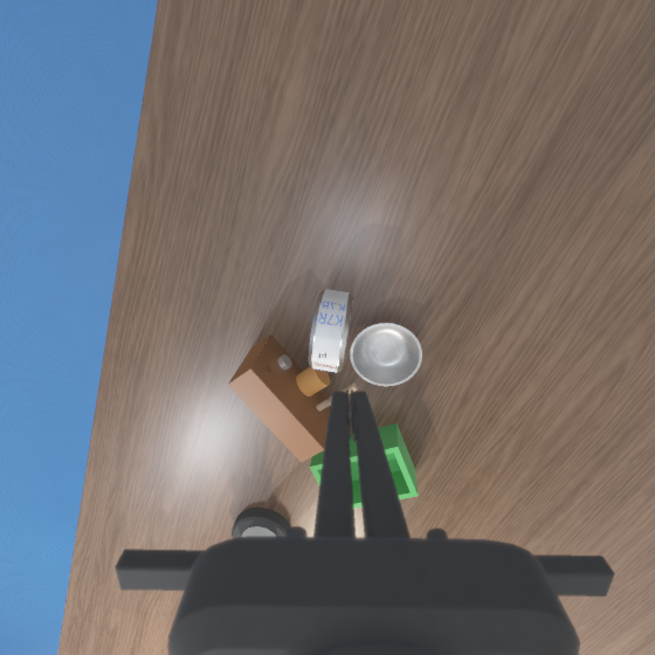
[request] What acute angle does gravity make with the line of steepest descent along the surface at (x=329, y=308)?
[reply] 34 deg
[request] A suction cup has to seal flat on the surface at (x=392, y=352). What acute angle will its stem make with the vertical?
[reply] 0 deg
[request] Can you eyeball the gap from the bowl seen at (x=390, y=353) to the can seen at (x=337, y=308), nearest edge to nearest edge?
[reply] 0.2 inches
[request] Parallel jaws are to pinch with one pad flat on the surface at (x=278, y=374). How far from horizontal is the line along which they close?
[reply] 1 deg
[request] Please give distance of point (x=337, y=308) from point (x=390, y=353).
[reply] 4.5 inches
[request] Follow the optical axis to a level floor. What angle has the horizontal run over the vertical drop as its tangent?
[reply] 25 deg
